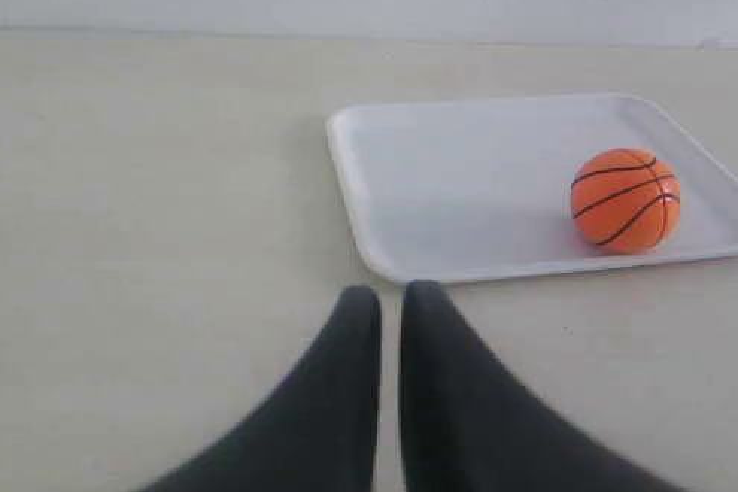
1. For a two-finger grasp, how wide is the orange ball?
around 5.8 cm
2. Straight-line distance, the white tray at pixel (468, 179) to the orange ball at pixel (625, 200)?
around 11.3 cm
